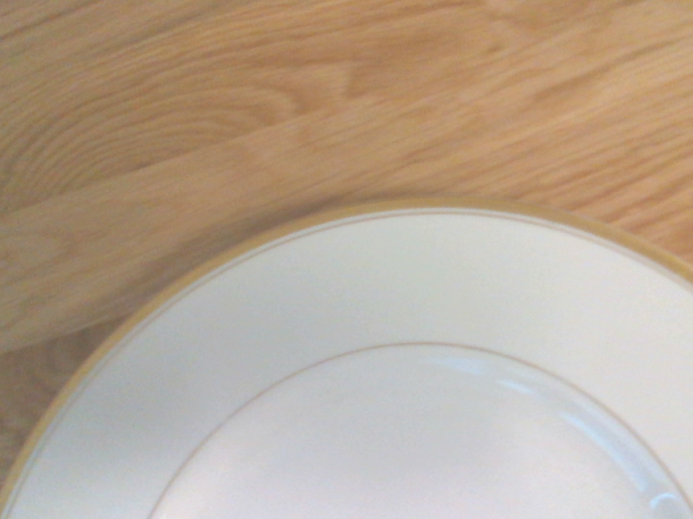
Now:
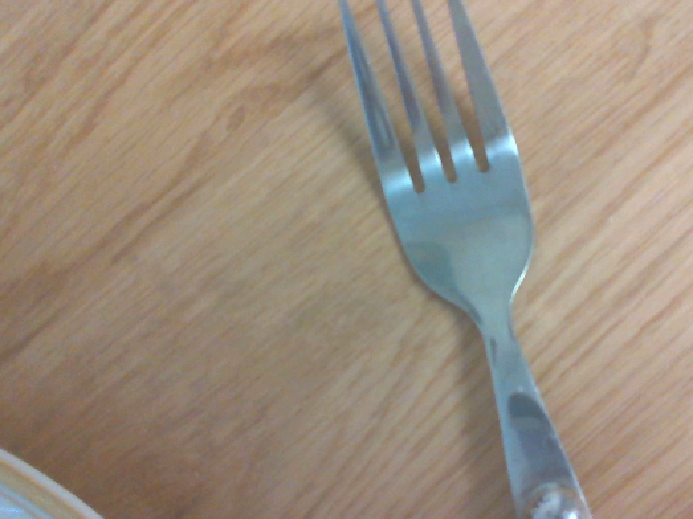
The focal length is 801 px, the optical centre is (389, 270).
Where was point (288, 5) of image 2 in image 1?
out of view
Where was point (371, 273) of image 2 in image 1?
out of view
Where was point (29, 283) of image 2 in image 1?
out of view
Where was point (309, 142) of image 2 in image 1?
out of view
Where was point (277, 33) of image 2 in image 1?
out of view
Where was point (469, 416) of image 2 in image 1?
out of view
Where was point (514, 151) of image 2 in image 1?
out of view
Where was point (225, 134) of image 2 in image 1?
out of view
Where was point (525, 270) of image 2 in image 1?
out of view
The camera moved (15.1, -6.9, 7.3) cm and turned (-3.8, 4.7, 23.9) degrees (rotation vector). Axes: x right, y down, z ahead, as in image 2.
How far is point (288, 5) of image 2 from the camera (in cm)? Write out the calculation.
Same point in image 1: out of view, so can't triangulate
Depth by eye: about 17.0 cm
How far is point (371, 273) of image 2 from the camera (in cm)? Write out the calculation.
Same point in image 1: out of view, so can't triangulate
Depth by eye: about 16.1 cm
